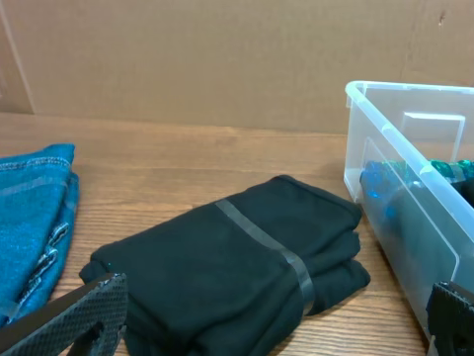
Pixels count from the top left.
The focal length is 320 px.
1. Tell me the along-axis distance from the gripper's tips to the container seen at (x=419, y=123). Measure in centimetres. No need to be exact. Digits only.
37
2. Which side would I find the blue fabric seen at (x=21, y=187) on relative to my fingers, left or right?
left
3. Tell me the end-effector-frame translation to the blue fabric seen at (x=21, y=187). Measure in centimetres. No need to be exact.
27 to the left, 8 down, 22 forward
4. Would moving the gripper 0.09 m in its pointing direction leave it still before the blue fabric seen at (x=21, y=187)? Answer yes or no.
Yes.
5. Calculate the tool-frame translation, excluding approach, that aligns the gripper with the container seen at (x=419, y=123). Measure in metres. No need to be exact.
0.20 to the right, 0.06 down
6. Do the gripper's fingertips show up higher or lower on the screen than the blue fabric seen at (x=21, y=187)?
Lower.
